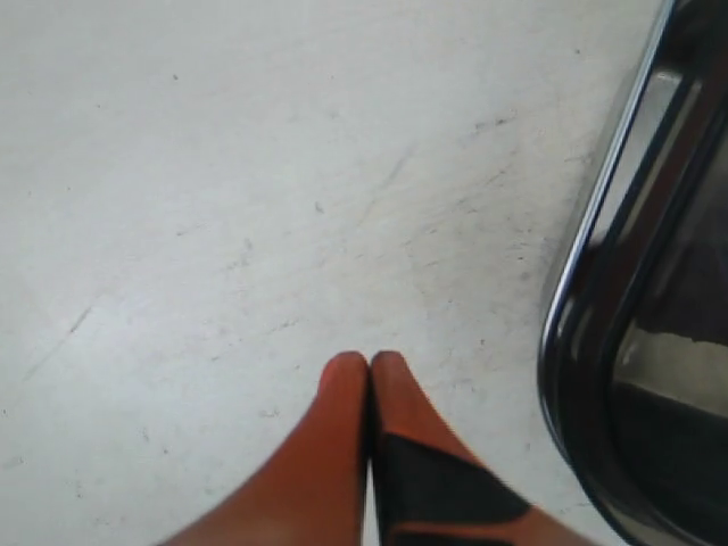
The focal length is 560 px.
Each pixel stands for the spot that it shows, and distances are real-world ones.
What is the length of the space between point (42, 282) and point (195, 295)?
58 millimetres

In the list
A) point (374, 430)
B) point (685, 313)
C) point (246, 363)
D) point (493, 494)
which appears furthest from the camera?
point (246, 363)

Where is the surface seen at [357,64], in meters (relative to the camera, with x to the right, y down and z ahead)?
(-0.002, -0.061, 0.187)

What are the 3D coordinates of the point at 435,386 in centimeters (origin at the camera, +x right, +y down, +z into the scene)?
(2.5, 4.8, 19.4)

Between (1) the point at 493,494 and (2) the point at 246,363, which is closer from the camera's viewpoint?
(1) the point at 493,494

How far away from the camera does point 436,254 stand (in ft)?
0.622

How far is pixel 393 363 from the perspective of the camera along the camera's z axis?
0.109 m

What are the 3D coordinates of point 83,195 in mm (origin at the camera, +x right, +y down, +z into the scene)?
(-100, -19, 202)

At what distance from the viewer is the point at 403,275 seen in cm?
19.2

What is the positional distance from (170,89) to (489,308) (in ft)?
0.437

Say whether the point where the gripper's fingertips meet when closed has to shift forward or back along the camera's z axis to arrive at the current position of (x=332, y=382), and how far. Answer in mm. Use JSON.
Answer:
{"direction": "back", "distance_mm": 19}

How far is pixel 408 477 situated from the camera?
0.072 m

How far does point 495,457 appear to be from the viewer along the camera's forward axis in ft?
0.638

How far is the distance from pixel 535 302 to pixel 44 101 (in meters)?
0.184

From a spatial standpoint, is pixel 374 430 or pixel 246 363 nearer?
pixel 374 430

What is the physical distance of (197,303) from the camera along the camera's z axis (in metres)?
0.201

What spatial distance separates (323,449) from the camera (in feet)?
0.261

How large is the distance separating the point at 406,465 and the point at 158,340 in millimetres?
152

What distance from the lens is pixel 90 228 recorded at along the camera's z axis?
8.00 inches

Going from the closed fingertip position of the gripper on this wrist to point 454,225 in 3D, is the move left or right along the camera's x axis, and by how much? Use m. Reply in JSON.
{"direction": "right", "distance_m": 0.029}

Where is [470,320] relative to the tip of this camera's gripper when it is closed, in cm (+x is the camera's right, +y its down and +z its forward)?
(3.5, -0.7, 7.1)

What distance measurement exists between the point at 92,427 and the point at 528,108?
0.633 feet

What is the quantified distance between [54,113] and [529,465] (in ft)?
0.679

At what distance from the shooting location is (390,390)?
0.318 ft

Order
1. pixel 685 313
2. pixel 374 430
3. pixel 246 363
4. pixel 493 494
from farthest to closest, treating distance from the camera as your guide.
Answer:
pixel 246 363, pixel 685 313, pixel 374 430, pixel 493 494

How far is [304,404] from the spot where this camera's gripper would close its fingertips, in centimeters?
8.8
